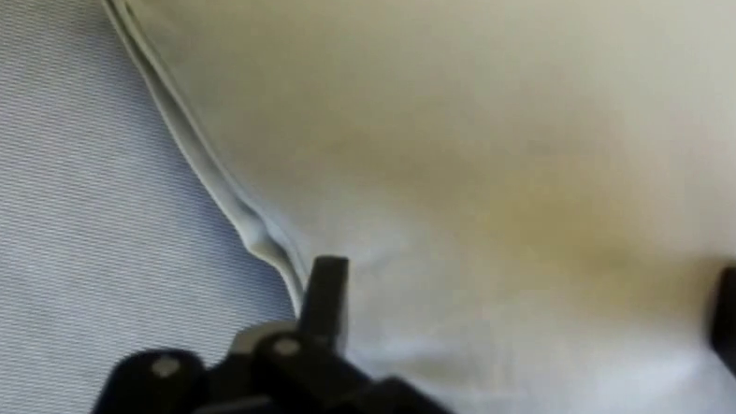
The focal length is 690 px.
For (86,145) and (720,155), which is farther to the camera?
(86,145)

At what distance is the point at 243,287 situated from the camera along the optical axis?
252 millimetres

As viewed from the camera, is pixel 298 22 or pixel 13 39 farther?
pixel 13 39

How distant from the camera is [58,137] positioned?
0.805ft

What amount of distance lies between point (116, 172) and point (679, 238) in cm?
18.6

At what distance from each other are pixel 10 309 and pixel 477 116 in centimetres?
17.0

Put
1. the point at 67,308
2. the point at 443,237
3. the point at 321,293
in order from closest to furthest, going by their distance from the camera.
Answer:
the point at 321,293 < the point at 443,237 < the point at 67,308

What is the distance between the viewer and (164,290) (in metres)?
0.245

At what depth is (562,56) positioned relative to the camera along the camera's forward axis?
162 millimetres

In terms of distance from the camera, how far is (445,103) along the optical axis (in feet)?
0.541

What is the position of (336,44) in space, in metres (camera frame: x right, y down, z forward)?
(-0.008, -0.040, 0.169)

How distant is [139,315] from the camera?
0.794 feet

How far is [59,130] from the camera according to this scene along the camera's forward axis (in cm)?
24.6

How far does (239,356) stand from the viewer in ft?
0.393

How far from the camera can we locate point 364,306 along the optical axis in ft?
0.562

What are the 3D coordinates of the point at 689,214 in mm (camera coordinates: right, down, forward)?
(76, 2, 159)

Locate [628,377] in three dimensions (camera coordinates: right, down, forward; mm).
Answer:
(62, 40, 159)

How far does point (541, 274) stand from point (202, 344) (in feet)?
0.442

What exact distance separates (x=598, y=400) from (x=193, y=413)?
0.098 metres

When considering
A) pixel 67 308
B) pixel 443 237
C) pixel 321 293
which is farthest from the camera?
pixel 67 308

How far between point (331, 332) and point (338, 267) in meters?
0.025

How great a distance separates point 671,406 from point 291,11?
0.436ft

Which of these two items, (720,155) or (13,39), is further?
(13,39)
